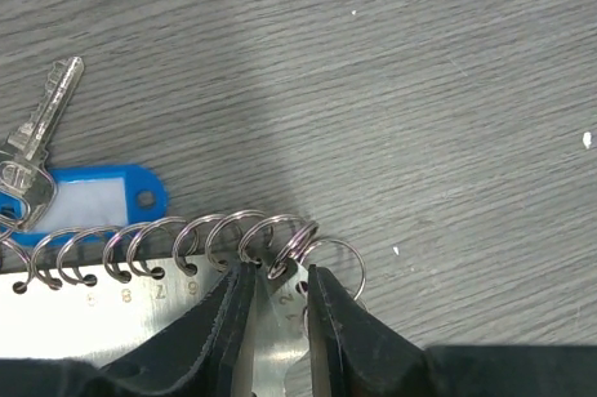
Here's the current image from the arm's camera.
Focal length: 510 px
Query: Which side of the blue tag at column 123, row 195, right or left, should a spoon go if it must sit between the blue tag at column 123, row 195 and the silver key at column 10, row 169 in the picture?
Result: left
Query: In the camera image, which side of the blue tag at column 123, row 195, left or right, is the one nearer the gripper?
Result: right
Query: A vertical line starts at the photo's centre and slides sideways. To cross the silver key at column 10, row 169 before reaching a side edge, which way should it slide, left or right?
Result: left
